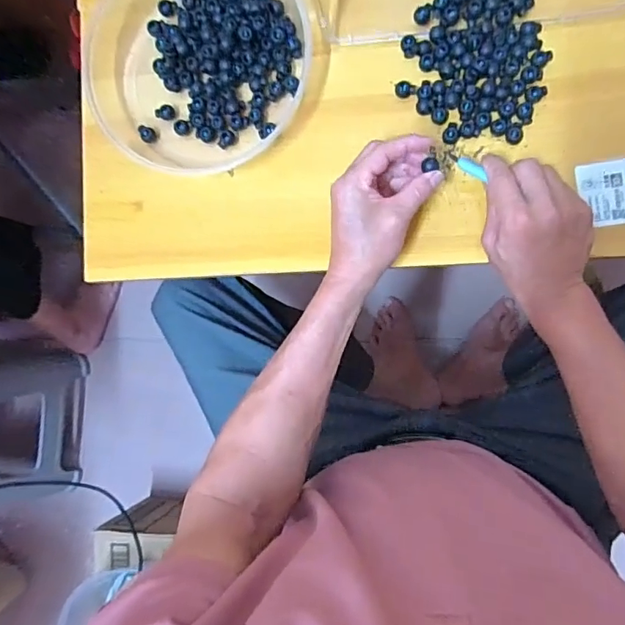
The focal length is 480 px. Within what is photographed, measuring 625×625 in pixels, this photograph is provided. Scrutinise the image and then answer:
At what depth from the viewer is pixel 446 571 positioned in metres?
0.273

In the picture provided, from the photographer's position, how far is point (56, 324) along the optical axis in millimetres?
1013

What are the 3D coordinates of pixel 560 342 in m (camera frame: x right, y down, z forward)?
(0.214, 0.026, 0.397)

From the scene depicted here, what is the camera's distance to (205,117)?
1.667 feet

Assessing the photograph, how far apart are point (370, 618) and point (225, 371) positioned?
0.427m

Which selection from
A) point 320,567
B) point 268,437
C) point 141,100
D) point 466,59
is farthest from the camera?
point 141,100

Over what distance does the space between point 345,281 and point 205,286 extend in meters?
0.289

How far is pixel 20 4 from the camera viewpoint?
0.853 metres

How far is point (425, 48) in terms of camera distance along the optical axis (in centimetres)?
46.2

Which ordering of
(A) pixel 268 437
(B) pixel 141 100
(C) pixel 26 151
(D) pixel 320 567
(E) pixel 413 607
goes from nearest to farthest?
(E) pixel 413 607, (D) pixel 320 567, (A) pixel 268 437, (B) pixel 141 100, (C) pixel 26 151

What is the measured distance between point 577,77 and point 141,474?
46.83 inches

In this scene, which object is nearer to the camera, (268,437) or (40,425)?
(268,437)

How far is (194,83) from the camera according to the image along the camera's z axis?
0.508m

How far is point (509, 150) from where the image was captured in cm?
44.8

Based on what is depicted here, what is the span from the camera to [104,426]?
1.153 m

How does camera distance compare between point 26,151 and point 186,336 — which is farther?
point 26,151

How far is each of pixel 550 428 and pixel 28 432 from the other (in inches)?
37.02

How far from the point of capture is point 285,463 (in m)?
0.405

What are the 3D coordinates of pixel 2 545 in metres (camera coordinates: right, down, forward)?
(-0.663, 0.504, 1.091)

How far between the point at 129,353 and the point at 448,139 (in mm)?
927

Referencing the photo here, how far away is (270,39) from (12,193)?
2.098 ft

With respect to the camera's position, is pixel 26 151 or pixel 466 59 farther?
pixel 26 151

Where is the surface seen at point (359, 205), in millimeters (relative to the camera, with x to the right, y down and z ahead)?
(40, -89, 402)
